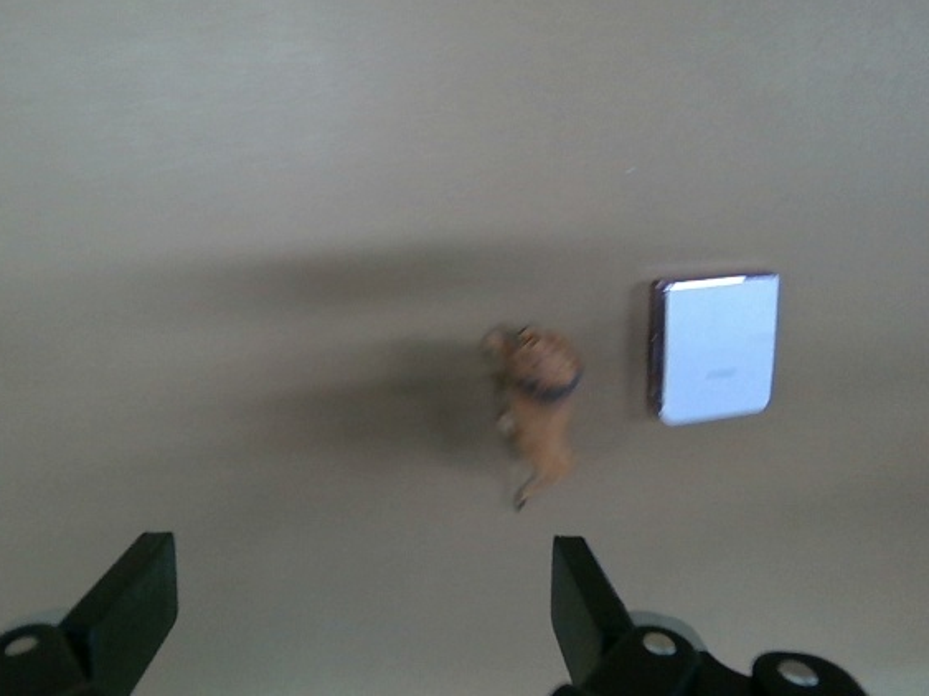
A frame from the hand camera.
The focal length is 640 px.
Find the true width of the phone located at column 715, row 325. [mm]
Around 78 mm, I'd say.
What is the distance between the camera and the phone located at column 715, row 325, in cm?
Roughly 37.5 cm.
